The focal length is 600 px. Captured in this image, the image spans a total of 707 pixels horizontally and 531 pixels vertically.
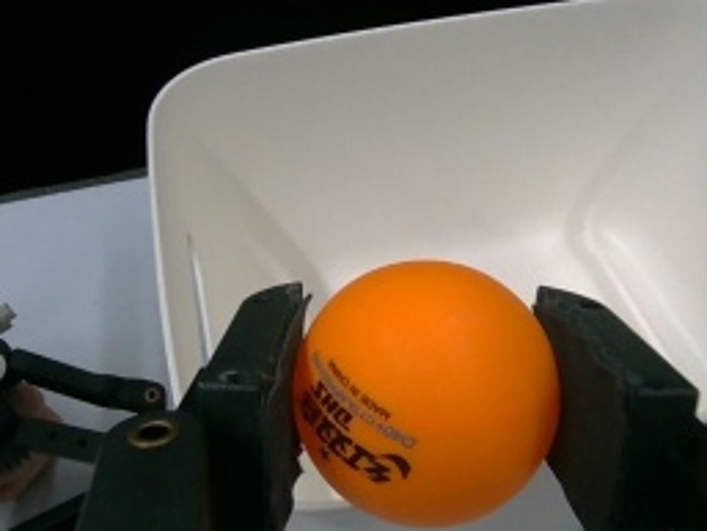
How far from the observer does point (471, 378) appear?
0.067 m

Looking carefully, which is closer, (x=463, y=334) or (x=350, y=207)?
(x=463, y=334)

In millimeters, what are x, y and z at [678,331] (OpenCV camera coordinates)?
(176, 36, 319)

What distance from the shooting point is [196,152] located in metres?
0.247

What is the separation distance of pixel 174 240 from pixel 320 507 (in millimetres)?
105

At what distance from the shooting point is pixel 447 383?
0.217 ft

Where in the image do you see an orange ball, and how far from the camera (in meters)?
[425, 392], 0.066 meters

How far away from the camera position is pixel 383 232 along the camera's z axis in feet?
1.096

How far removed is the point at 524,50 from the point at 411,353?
0.247 meters

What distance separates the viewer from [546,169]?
1.094 feet

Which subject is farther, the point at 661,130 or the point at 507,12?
the point at 661,130

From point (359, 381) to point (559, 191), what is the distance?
1.014 ft

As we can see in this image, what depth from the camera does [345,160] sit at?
0.292 m

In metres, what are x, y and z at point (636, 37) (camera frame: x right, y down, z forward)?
(0.136, -0.110, 0.288)

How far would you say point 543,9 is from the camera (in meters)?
0.266

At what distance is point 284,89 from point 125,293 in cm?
16.6

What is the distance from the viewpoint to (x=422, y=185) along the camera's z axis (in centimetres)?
31.8

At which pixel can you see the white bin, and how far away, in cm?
(546, 133), 31.6 cm
